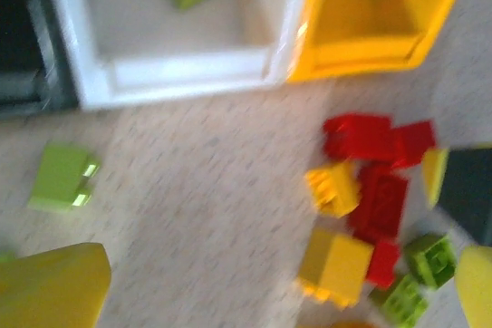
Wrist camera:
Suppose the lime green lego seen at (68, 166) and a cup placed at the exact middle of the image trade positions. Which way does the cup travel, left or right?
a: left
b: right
a
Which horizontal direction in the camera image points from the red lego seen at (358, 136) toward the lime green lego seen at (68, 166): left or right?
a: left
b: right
a
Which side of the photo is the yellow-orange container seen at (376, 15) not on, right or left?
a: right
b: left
b
